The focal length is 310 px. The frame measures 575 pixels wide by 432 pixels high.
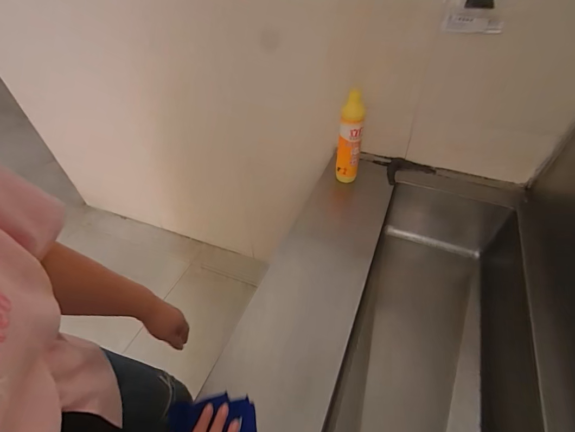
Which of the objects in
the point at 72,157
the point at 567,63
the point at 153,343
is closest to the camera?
the point at 567,63

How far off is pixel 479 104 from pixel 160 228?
1.63m

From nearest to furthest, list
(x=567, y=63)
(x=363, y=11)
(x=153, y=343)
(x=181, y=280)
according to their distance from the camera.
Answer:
1. (x=567, y=63)
2. (x=363, y=11)
3. (x=153, y=343)
4. (x=181, y=280)

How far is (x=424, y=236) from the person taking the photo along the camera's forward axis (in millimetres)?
923

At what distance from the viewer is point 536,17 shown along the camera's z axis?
566 millimetres

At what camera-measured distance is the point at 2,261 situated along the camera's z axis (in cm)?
23.5

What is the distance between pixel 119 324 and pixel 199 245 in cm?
55.6

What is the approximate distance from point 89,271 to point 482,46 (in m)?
0.82

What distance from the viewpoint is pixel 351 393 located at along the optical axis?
26.72 inches

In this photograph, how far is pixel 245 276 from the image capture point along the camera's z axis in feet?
4.94

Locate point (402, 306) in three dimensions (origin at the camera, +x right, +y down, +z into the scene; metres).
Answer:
(0.376, 0.297, 1.013)

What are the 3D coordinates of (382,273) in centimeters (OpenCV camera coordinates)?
(33.0, 19.9, 107.7)

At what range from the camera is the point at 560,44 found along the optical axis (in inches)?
23.18

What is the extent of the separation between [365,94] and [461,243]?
499 mm

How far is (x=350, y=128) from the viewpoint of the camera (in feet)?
2.38

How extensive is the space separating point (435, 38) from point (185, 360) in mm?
1315

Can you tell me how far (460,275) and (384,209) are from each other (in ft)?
1.21

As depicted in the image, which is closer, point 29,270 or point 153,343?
point 29,270

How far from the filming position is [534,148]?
73.5cm

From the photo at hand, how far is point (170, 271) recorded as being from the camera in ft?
5.25

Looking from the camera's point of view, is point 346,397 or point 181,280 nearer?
point 346,397

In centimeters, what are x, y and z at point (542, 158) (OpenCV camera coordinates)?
(60.4, -13.6, 73.3)

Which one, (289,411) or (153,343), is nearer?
(289,411)
